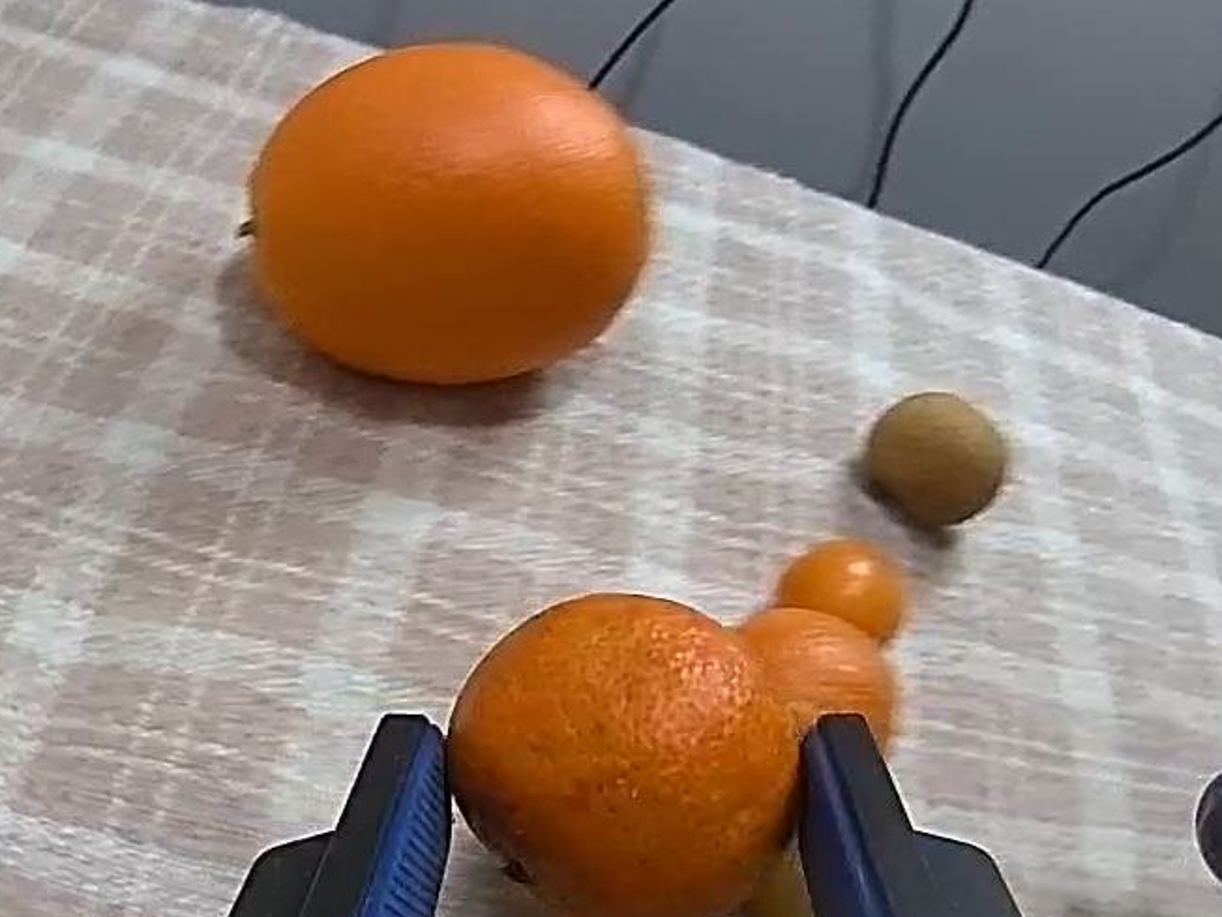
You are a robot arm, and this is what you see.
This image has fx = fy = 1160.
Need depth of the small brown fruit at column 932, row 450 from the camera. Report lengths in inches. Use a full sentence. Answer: In this image, the depth of the small brown fruit at column 932, row 450 is roughly 9 inches.
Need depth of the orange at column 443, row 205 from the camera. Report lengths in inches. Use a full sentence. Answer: In this image, the depth of the orange at column 443, row 205 is roughly 7 inches.
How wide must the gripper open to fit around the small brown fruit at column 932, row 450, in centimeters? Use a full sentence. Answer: The physical width of the small brown fruit at column 932, row 450 comes out to 3 centimeters.
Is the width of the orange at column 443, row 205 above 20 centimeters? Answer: No.
